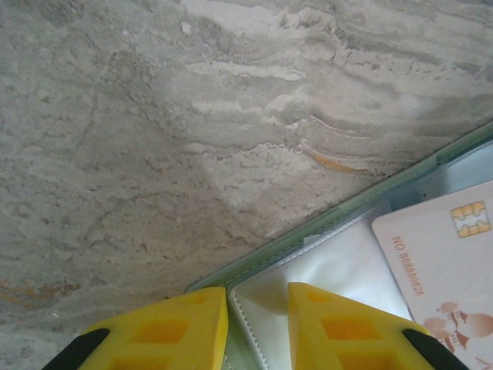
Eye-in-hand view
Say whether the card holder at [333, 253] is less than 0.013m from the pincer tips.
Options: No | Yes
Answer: No
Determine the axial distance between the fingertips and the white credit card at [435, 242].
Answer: 0.4in
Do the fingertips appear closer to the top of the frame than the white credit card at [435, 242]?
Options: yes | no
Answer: no
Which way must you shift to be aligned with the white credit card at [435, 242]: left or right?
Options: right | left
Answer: right
